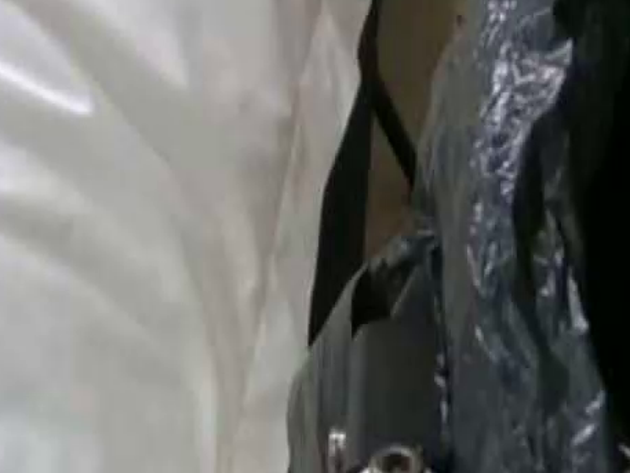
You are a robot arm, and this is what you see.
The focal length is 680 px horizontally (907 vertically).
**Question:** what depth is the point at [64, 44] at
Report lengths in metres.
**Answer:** 0.270 m

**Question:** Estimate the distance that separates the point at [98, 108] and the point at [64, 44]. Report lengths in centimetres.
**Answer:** 2.1 cm

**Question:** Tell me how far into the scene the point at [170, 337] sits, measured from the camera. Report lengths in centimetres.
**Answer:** 27.7 cm

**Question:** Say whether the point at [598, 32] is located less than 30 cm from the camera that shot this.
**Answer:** Yep

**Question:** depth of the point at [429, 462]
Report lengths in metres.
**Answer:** 0.101 m

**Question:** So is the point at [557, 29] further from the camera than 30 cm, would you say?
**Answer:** Nope

